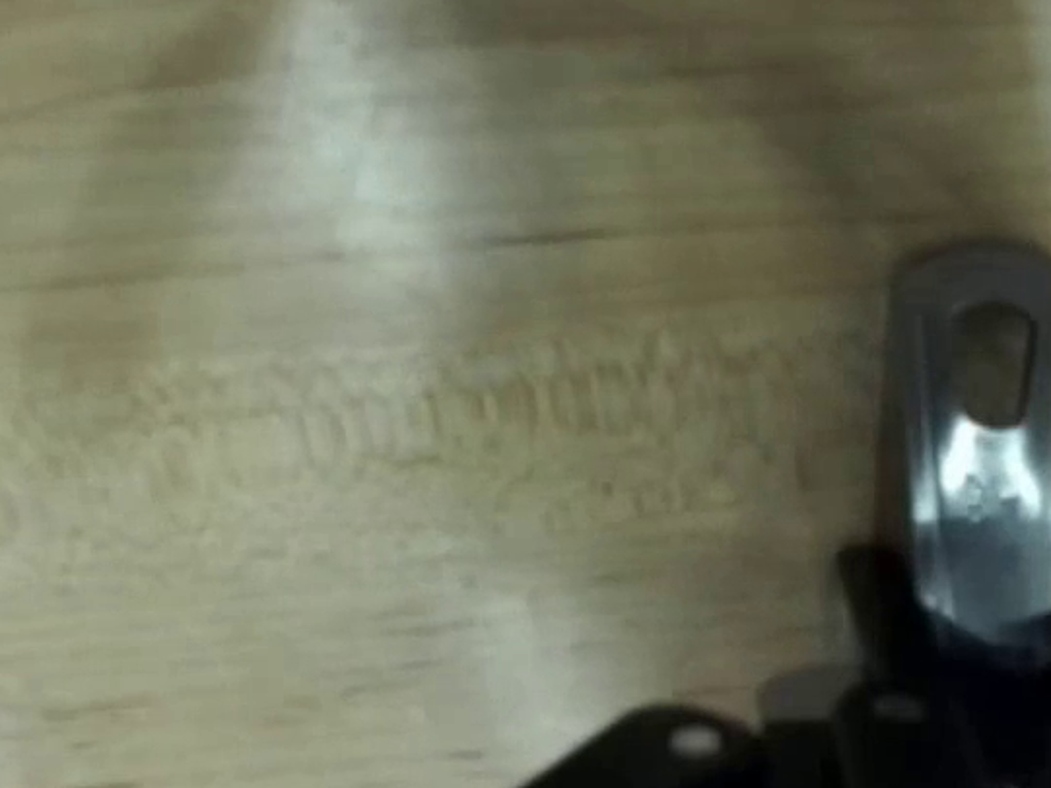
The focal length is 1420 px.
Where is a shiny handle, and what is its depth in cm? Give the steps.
Position in the image: (989, 509)
Endpoints: (974, 655), (986, 242)
Span in pixels = √((986 − 974)² + (655 − 242)²) = 413 px
Physical span ≈ 4.4 cm
Depth = focal length × physical span / span in pixels = 1420 × 4.4 / 413 = 15.1 cm
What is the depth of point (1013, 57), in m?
0.15
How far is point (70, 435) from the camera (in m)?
0.16
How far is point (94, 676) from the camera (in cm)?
16.7
